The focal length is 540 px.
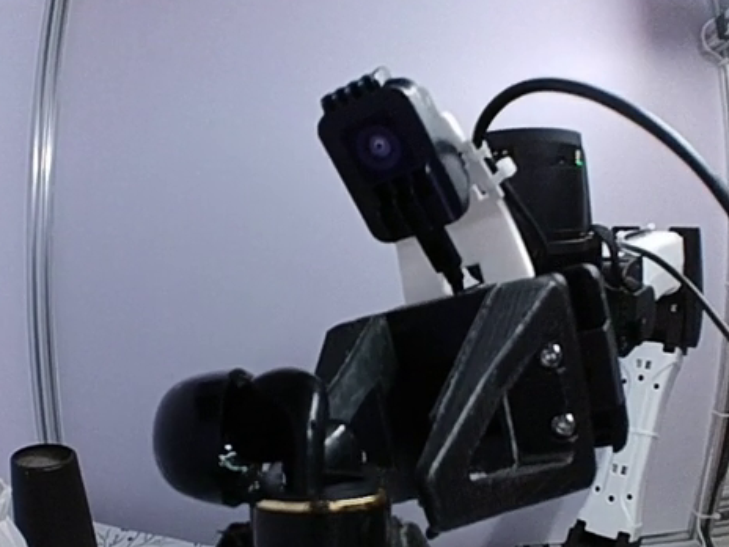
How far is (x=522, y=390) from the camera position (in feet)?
0.490

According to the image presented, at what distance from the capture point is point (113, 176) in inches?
28.38

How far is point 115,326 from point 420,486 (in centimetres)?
73.5

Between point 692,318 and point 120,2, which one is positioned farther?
point 120,2

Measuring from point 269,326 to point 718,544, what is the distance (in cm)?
74.1

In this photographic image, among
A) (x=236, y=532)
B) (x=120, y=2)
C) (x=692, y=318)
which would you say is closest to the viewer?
(x=236, y=532)

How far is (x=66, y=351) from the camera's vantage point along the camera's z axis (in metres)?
0.744

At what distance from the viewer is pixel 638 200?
64.4cm

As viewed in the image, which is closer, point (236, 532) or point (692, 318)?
point (236, 532)

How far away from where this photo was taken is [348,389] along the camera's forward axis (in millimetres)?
158

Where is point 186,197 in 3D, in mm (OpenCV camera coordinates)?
(-246, -106, 710)

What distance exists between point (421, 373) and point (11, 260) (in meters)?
0.744

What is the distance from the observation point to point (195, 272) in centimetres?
71.3

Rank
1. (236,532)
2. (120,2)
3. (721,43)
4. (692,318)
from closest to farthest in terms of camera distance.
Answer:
(236,532), (692,318), (721,43), (120,2)

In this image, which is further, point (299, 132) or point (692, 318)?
point (299, 132)

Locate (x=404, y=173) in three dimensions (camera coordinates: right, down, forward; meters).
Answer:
(0.013, -0.033, 0.174)

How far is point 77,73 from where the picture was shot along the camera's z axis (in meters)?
0.721

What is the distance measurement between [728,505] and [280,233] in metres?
0.864

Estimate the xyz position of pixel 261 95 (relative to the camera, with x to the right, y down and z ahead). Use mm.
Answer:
(-137, -243, 692)

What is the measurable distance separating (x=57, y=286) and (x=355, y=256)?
0.470 metres

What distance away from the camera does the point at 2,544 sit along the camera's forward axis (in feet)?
0.963

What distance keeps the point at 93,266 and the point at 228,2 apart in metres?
0.440

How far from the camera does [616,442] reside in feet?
0.542
